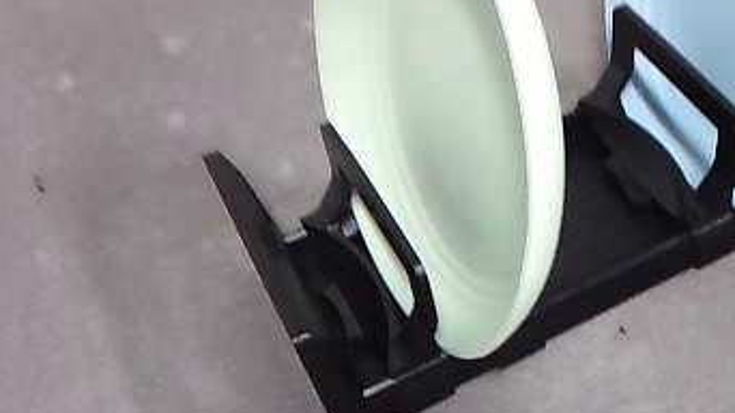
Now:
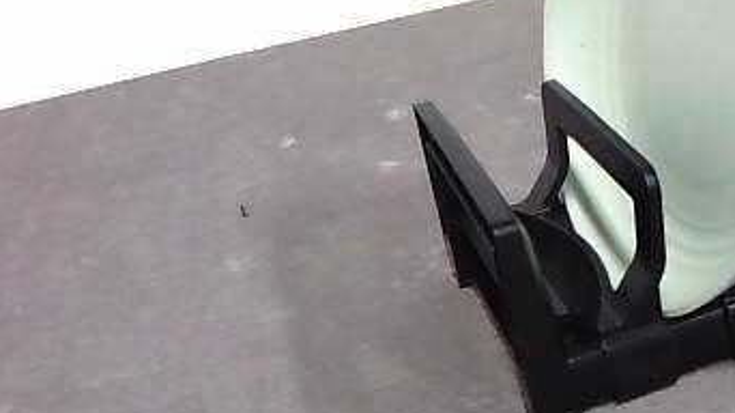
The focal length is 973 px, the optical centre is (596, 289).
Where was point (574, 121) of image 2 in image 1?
[352, 174]
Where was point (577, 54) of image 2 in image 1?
[349, 83]
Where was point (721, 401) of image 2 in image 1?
[488, 409]
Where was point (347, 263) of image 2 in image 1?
[155, 256]
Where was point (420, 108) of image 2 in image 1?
[208, 157]
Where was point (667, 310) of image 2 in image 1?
[442, 347]
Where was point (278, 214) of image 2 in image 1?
[75, 188]
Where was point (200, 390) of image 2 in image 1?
out of view
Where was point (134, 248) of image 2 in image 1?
out of view
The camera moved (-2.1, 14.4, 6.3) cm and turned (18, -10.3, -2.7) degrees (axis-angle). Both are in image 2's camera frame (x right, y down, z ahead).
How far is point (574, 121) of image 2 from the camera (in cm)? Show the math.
Same point in image 1: (352, 174)
Lens distortion: small
With the camera's turn undone = (352, 174) rotated by (-18, 10.3, 2.7) degrees = (530, 475)
Parallax in y = 475 - 121 = 354 px
Pixels from centre = 475 - 289 = 186 px
Depth = (focal length * move down - pixels from centre * move ahead) / parallax = (973 * 14.4 - 186 * 6.3) / 354 = (14011.2 - 1171.8) / 354 = 12839.4 / 354 = 36.3 cm
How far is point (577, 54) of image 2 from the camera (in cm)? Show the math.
Same point in image 1: (349, 83)
Lens distortion: small
With the camera's turn undone = (349, 83) rotated by (-18, 10.3, 2.7) degrees = (535, 387)
Parallax in y = 387 - 54 = 333 px
Pixels from centre = 387 - 289 = 98 px
Depth = (focal length * move down - pixels from centre * move ahead) / parallax = (973 * 14.4 - 98 * 6.3) / 333 = (14011.2 - 617.4) / 333 = 13393.8 / 333 = 40.2 cm
